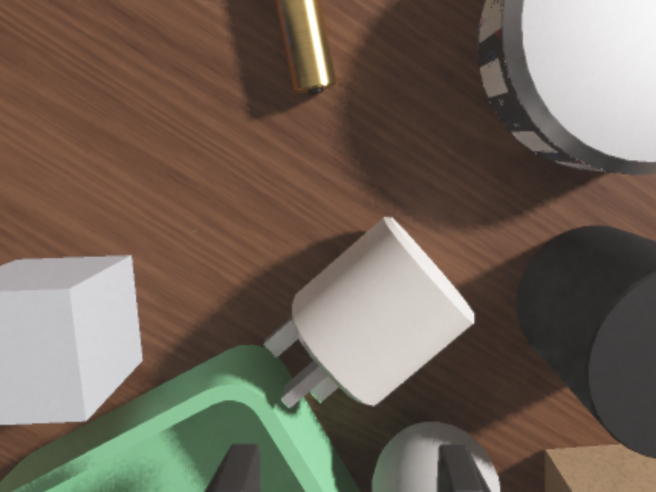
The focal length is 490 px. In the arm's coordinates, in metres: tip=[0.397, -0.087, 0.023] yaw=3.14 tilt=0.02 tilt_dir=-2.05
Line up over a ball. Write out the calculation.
Ball: pixel (415, 488)
Going straight down, the gripper lands at: (348, 363)
Offset right in the picture ≈ 0.020 m
Offset up in the picture ≈ -0.030 m
Picture right, in the arm's axes = (cos(yaw), sin(yaw)) = (cos(3.14), sin(3.14)) = (-1.000, 0.002)
Picture up, in the arm's axes = (-sin(yaw), cos(yaw)) = (-0.002, -1.000)
Move = offset right × picture right + offset up × picture up = 0.020 × (-1.000, 0.002) + (-0.030) × (-0.002, -1.000) = (-0.020, 0.030) m
New position = tip + move = (0.397, -0.087) + (-0.020, 0.030) = (0.377, -0.057) m
Distance to move = √((-0.020)² + 0.030²) = 0.036 m
Lined up before the move (within 0.02 m)? 0.036 ≥ 0.02, so no
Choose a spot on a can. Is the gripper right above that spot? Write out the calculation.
Can: pixel (643, 17)
Going straight down, the gripper lands at: (348, 363)
Offset right in the picture ≈ 0.078 m
Offset up in the picture ≈ 0.108 m
Picture right, in the arm's axes = (cos(yaw), sin(yaw)) = (cos(3.14), sin(3.14)) = (-1.000, 0.002)
Picture up, in the arm's axes = (-sin(yaw), cos(yaw)) = (-0.002, -1.000)
Move = offset right × picture right + offset up × picture up = 0.078 × (-1.000, 0.002) + 0.108 × (-0.002, -1.000) = (-0.078, -0.108) m
New position = tip + move = (0.397, -0.087) + (-0.078, -0.108) = (0.319, -0.195) m
Distance to move = √((-0.078)² + (-0.108)²) = 0.133 m
Lined up (within 0.02 m)? 0.133 ≥ 0.02, so no
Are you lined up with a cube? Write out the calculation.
Cube: pixel (34, 339)
Going straight down, the gripper lands at: (348, 363)
Offset right in the picture ≈ -0.087 m
Offset up in the picture ≈ 0.019 m
Picture right, in the arm's axes = (cos(yaw), sin(yaw)) = (cos(3.14), sin(3.14)) = (-1.000, 0.002)
Picture up, in the arm's axes = (-sin(yaw), cos(yaw)) = (-0.002, -1.000)
Move = offset right × picture right + offset up × picture up = -0.087 × (-1.000, 0.002) + 0.019 × (-0.002, -1.000) = (0.087, -0.019) m
New position = tip + move = (0.397, -0.087) + (0.087, -0.019) = (0.484, -0.106) m
Distance to move = √(0.087² + (-0.019)²) = 0.089 m
Lined up (within 0.02 m)? 0.089 ≥ 0.02, so no
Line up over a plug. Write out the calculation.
Plug: pixel (370, 318)
Going straight down, the gripper lands at: (348, 363)
Offset right in the picture ≈ 0.006 m
Offset up in the picture ≈ 0.027 m
Picture right, in the arm's axes = (cos(yaw), sin(yaw)) = (cos(3.14), sin(3.14)) = (-1.000, 0.002)
Picture up, in the arm's axes = (-sin(yaw), cos(yaw)) = (-0.002, -1.000)
Move = offset right × picture right + offset up × picture up = 0.006 × (-1.000, 0.002) + 0.027 × (-0.002, -1.000) = (-0.006, -0.027) m
New position = tip + move = (0.397, -0.087) + (-0.006, -0.027) = (0.391, -0.114) m
Distance to move = √((-0.006)² + (-0.027)²) = 0.028 m
Lined up before the move (within 0.02 m)? 0.028 ≥ 0.02, so no
